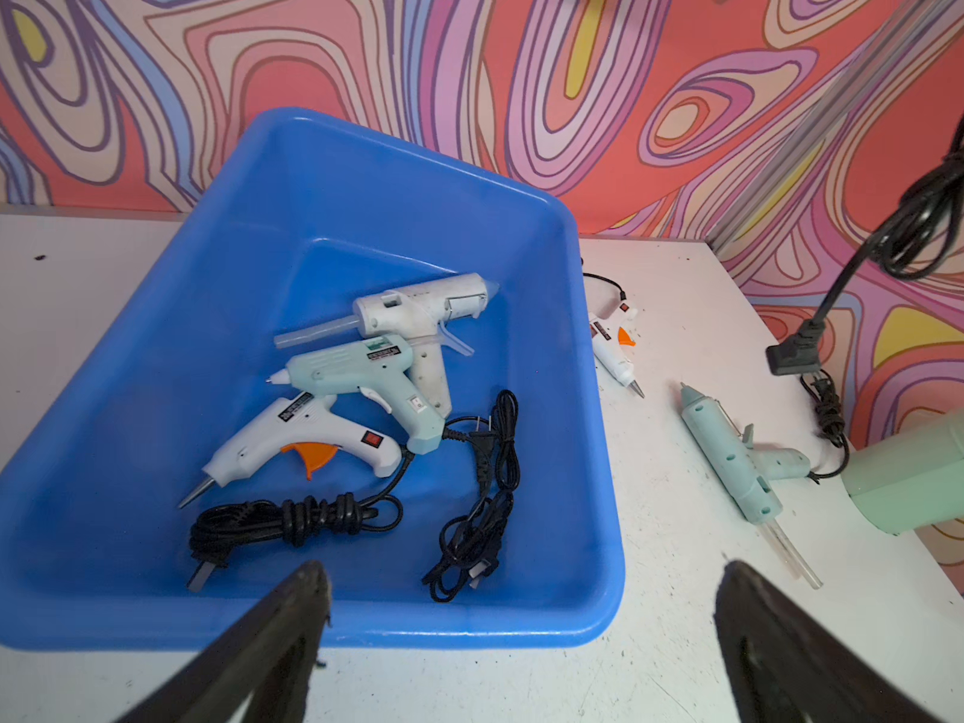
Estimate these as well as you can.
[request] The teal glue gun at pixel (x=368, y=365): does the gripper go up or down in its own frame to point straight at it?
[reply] It's down in the gripper's frame.
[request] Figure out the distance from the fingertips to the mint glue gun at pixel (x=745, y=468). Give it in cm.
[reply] It's 44.3 cm.
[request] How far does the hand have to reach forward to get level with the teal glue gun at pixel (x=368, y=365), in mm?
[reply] It's 241 mm.
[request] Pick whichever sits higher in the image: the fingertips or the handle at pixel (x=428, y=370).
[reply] In the image, the handle at pixel (x=428, y=370) appears higher than the fingertips.
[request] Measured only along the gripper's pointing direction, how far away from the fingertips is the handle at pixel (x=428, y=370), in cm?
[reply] Roughly 27.9 cm ahead of the tips.
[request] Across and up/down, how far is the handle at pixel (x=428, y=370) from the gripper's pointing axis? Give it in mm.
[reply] Move the gripper 89 mm left and 100 mm down.
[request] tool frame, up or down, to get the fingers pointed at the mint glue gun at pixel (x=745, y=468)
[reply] Shift down.
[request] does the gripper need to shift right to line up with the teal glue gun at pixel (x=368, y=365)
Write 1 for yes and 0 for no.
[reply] 0
